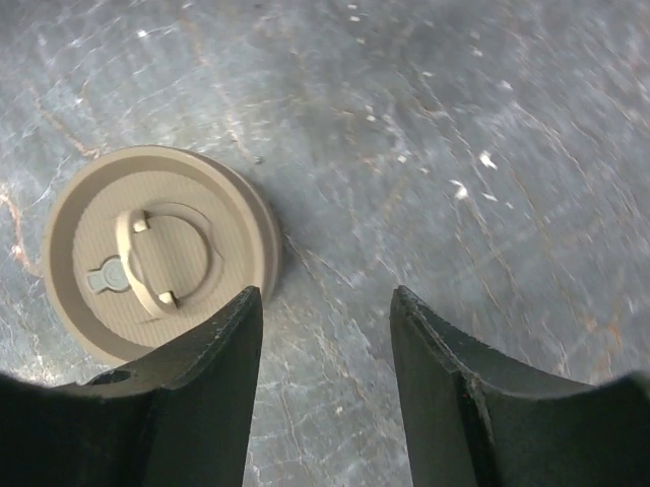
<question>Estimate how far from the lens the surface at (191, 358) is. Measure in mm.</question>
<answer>86</answer>
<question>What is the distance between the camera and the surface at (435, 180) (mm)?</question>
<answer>270</answer>
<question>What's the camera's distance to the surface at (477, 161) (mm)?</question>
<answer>268</answer>
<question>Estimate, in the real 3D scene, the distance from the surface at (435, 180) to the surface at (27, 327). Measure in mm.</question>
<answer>282</answer>
